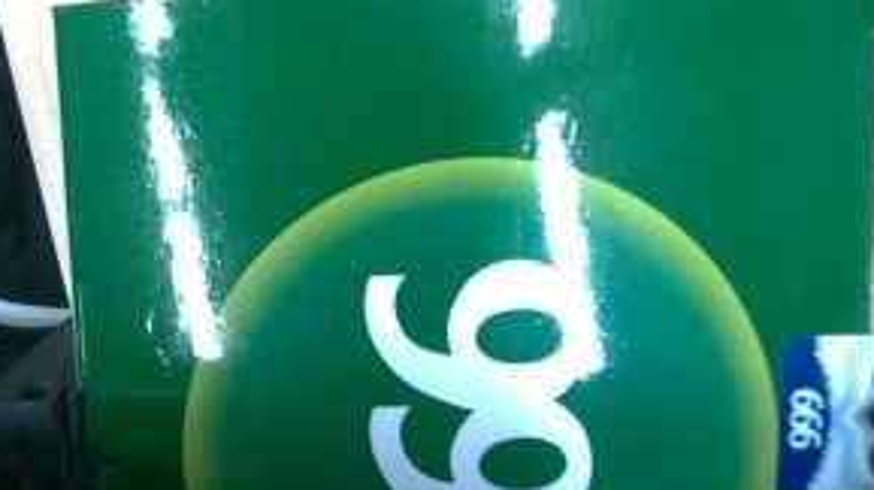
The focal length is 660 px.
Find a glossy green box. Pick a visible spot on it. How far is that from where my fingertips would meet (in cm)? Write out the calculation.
Where the fingertips would meet: pixel (435, 297), depth ≈ 11.2 cm
Glossy green box: pixel (470, 207), depth ≈ 6.3 cm
Ahead = object depth - fingertip depth = 6.3 - 11.2 = -4.9 cm
Right of the fingertips ≈ -0.1 cm
Down from the fingertips ≈ -1.2 cm
Straight-line distance = √(ahead² + right² + down²) = √((-4.9)² + (-0.1)² + (-1.2)²) = 5.0 cm
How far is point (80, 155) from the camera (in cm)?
6.5
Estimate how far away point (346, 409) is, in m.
0.065
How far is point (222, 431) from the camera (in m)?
0.066
